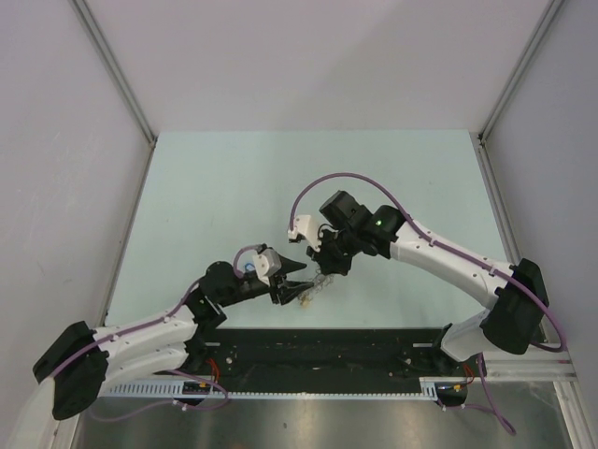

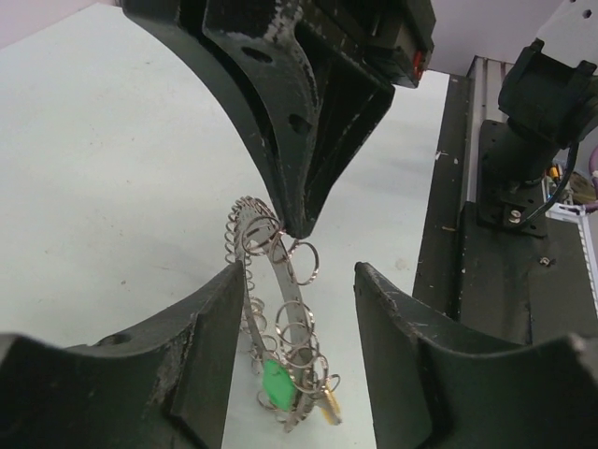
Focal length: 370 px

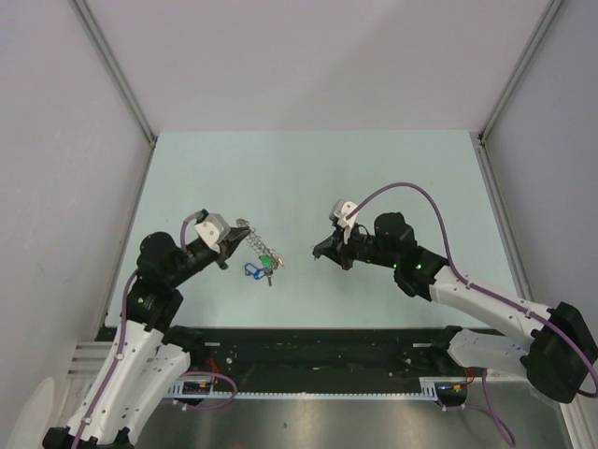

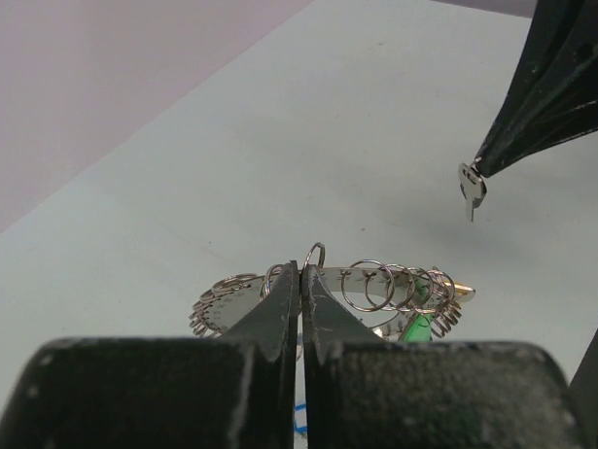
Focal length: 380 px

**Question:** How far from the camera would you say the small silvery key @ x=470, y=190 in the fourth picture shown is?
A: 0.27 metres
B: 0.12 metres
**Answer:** A: 0.27 metres

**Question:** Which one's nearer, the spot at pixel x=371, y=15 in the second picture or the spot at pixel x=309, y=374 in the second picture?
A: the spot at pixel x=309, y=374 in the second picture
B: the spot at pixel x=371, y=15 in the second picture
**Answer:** B: the spot at pixel x=371, y=15 in the second picture

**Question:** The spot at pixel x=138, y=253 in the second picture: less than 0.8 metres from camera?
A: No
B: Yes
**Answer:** B: Yes

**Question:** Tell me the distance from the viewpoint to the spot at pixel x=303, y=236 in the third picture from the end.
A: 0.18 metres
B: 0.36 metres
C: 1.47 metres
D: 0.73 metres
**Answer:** A: 0.18 metres

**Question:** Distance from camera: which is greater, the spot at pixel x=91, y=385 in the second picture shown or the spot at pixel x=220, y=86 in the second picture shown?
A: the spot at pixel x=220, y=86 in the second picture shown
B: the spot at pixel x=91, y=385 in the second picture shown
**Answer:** A: the spot at pixel x=220, y=86 in the second picture shown

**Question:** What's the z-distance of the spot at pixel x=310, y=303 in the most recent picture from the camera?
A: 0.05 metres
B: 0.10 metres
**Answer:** B: 0.10 metres

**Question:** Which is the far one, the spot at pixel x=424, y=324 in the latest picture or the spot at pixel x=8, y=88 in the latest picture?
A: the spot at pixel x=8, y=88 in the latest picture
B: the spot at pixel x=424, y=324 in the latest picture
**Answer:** A: the spot at pixel x=8, y=88 in the latest picture

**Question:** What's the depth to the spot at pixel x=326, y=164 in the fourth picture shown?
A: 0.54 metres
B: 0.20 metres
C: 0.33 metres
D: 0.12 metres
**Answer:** A: 0.54 metres

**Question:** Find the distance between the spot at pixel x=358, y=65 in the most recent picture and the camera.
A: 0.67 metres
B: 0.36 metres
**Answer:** A: 0.67 metres

